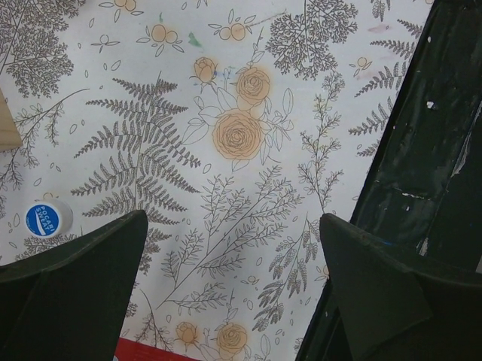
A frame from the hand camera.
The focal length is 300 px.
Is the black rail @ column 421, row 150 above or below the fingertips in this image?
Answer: above
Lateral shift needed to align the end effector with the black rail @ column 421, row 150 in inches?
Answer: right: 6.3 inches
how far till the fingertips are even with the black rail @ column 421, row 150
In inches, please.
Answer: 4.0 inches
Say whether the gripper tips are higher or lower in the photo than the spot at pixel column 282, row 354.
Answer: higher
